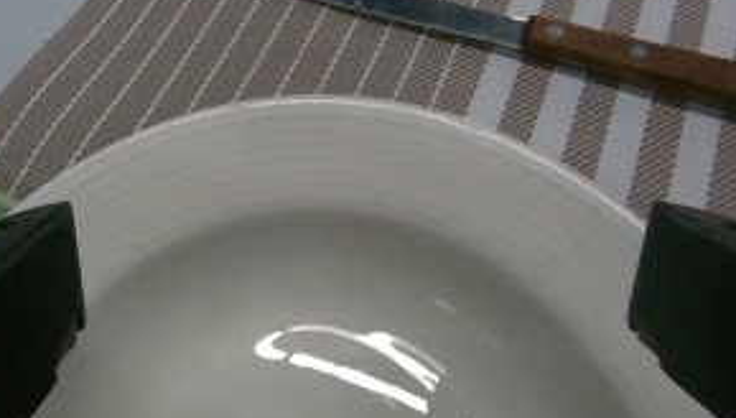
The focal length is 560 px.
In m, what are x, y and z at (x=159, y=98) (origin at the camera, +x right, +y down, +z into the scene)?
(-0.075, -0.040, 0.189)

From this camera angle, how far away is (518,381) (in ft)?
0.50

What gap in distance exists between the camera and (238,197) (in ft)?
0.48

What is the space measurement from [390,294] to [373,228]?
2.0cm

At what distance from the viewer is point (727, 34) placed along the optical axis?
21.4cm

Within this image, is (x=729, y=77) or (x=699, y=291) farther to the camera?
(x=729, y=77)

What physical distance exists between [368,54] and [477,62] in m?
0.04

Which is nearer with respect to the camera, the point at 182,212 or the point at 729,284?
the point at 729,284

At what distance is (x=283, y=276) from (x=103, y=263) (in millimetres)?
48

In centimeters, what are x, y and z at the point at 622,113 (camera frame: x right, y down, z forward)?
(8.6, -3.3, 19.8)

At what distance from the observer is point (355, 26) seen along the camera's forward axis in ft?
0.68

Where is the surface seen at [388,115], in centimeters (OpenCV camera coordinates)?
(0.5, -2.5, 15.2)

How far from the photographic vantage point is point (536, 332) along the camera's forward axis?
0.486 ft

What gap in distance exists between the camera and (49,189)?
0.450ft

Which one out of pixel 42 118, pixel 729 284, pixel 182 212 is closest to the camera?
pixel 729 284

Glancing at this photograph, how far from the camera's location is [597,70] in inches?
7.85

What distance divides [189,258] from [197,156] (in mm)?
28

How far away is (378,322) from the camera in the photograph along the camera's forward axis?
0.511 ft

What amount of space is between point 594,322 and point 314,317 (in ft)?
0.23

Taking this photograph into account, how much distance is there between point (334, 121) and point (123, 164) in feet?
0.19

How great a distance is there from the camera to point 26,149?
0.18m

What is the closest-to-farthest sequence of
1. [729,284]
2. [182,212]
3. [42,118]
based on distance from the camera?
[729,284]
[182,212]
[42,118]

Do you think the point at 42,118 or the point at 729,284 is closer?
the point at 729,284
